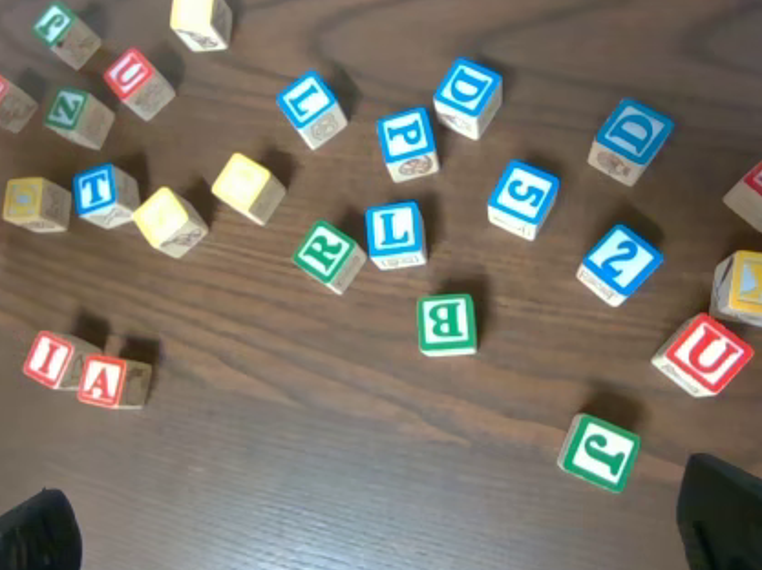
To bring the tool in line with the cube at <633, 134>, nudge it right.
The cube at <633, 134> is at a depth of 31.7 cm.
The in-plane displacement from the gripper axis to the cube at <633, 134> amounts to 14.6 cm to the right and 2.3 cm up.
